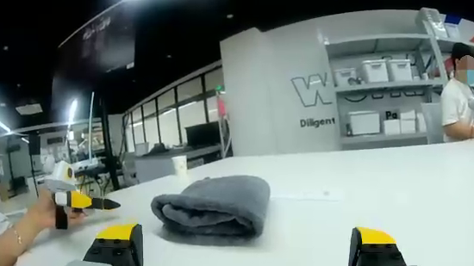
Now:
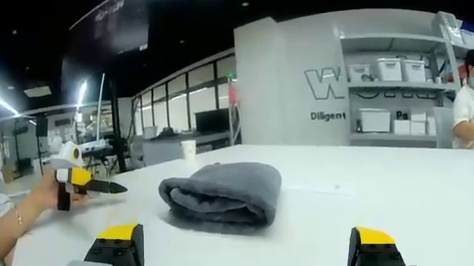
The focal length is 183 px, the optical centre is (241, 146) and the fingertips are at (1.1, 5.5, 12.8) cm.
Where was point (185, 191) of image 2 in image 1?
[176, 207]
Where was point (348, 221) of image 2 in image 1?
[339, 226]
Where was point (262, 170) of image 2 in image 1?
[250, 182]
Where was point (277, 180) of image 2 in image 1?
[266, 191]
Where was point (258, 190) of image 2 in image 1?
[246, 203]
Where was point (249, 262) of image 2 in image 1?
out of view
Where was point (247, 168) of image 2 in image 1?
[235, 181]
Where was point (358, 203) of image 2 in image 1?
[348, 207]
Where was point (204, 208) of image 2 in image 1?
[195, 222]
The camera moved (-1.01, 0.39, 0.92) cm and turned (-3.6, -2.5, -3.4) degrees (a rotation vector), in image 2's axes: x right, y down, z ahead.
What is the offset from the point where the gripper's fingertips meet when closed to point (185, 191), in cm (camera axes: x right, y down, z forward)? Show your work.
In image 1: (176, 207)
Lens distortion: small
Without the rotation = (176, 207) rotated by (3.6, 2.5, 3.4) degrees = (183, 190)
Parallax in x = 183 − 185 = -2 px, too small to triangulate
Depth by eye ≈ 26.8 cm
Right of the camera ≈ -8.7 cm
Down from the camera ≈ 7.0 cm
From the fingertips = (right, down, depth) − fingertips = (-8.7, 7.0, 26.8) − (1.1, 5.5, 12.8) = (-9.8, 1.5, 14.0) cm
If I closed now, would that point be between the fingertips? no
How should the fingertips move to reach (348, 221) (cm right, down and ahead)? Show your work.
In image 1: (339, 226)
Lens distortion: too large to triangulate
Depth by eye ≈ 22.8 cm
Right of the camera ≈ 16.4 cm
Down from the camera ≈ 11.6 cm
From the fingertips = (right, down, depth) − fingertips = (16.4, 11.6, 22.8) − (1.1, 5.5, 12.8) = (15.3, 6.1, 10.0) cm
If I closed now, would that point be between the fingertips? no
